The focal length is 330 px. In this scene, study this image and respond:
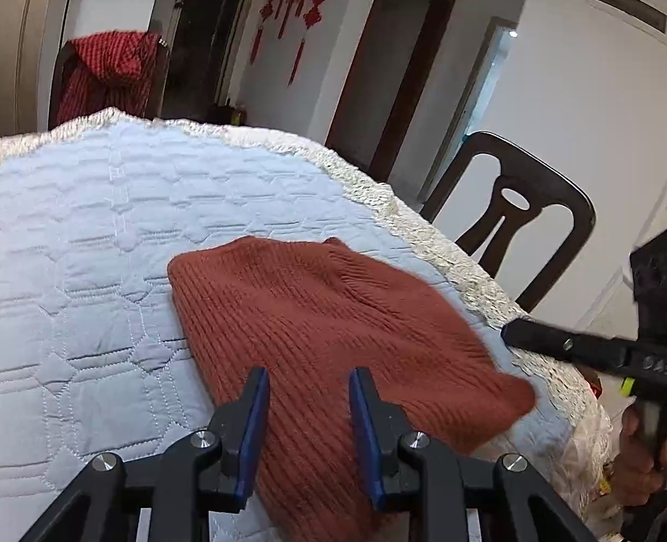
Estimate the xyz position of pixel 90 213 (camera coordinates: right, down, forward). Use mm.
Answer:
(-225, -58, 248)

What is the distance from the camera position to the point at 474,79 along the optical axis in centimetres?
230.5

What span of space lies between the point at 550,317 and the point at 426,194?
2000mm

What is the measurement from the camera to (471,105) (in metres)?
2.463

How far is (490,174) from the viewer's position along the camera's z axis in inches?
29.36

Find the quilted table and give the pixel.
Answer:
[42,296]

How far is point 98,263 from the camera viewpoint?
0.680 feet

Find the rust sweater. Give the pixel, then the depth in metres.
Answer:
(329,344), 0.164 metres

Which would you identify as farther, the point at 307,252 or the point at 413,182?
the point at 413,182

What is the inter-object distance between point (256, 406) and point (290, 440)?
0.034 meters

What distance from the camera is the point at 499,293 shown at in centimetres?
38.9

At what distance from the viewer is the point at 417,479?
70mm

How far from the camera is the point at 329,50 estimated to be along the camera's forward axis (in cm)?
199.7

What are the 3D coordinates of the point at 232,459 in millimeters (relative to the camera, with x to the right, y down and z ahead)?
(-24, 47, 70)

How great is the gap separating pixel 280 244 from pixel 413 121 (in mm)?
2977

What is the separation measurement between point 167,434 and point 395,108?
3.183 meters

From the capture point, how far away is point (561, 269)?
581 millimetres

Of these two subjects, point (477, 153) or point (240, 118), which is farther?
point (240, 118)
